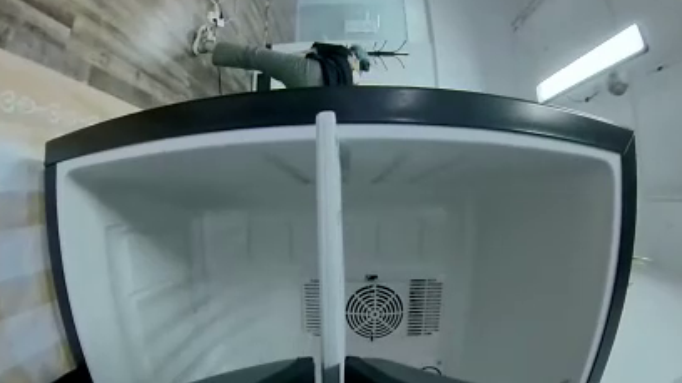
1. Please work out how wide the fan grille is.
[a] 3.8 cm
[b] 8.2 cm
b
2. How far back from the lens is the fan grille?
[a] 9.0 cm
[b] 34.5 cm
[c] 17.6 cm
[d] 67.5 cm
b
